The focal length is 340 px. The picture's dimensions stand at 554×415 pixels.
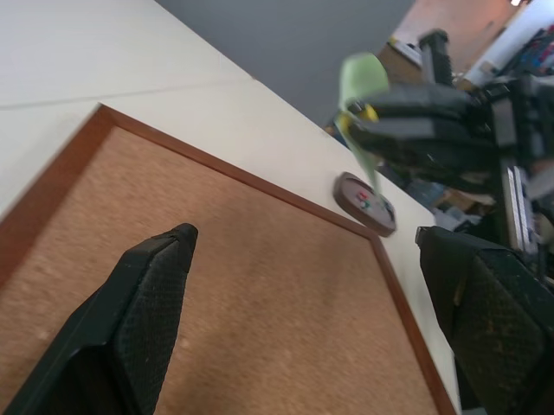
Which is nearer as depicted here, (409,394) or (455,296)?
(455,296)

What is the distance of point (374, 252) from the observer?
341mm

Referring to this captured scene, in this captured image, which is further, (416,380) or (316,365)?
(416,380)

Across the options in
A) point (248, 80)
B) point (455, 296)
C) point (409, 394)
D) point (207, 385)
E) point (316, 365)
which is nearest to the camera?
point (455, 296)

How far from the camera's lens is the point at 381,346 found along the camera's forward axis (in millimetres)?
242

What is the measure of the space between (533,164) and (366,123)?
3.16 inches

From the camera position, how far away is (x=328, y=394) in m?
0.188

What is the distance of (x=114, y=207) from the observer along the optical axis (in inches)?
7.88

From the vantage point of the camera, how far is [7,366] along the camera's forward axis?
0.122 m

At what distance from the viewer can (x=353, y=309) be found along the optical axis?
0.256m

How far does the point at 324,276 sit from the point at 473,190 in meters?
0.130

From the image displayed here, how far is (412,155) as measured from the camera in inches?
5.33

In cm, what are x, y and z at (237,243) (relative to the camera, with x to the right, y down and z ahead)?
(-2.8, 2.1, 23.8)

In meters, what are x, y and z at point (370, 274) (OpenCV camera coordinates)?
(0.084, 0.055, 0.307)

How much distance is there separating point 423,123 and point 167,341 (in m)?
0.120

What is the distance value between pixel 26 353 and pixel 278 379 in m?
0.113

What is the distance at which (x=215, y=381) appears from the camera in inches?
6.26

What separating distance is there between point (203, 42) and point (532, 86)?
21.94 inches

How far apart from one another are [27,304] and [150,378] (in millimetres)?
104

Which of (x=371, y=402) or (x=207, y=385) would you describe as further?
(x=371, y=402)

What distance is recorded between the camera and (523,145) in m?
0.144

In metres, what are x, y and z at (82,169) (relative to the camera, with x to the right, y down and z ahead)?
(-0.120, -0.027, 0.206)

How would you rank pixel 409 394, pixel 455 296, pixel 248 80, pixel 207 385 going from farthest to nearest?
1. pixel 248 80
2. pixel 409 394
3. pixel 207 385
4. pixel 455 296
